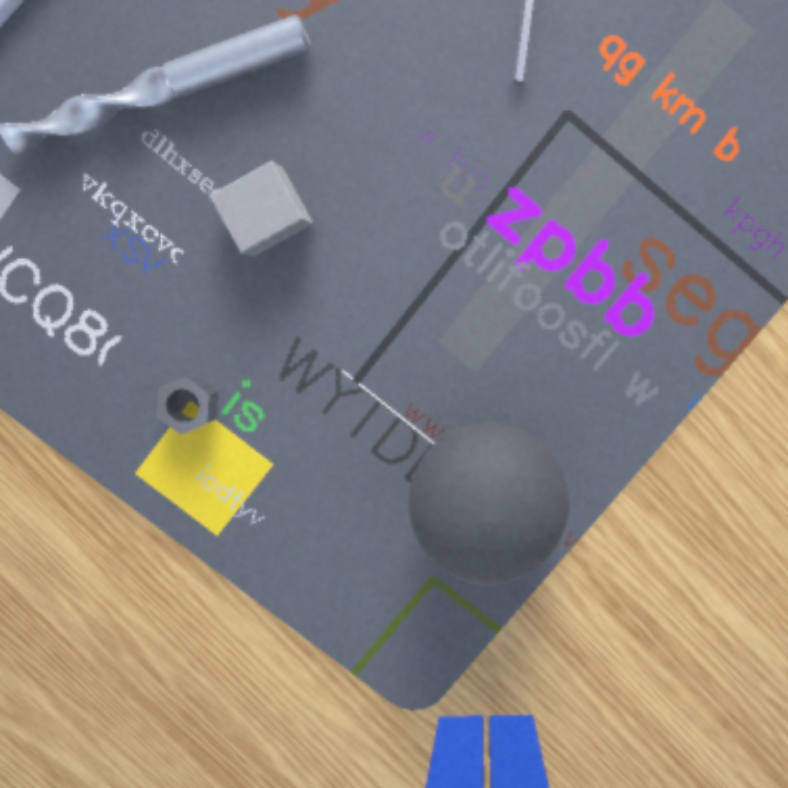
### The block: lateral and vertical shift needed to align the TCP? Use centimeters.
7.8 centimeters to the left / 11.6 centimeters up.

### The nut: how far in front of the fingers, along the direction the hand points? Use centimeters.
About 15.4 centimeters.

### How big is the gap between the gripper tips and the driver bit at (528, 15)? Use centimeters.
About 23.8 centimeters.

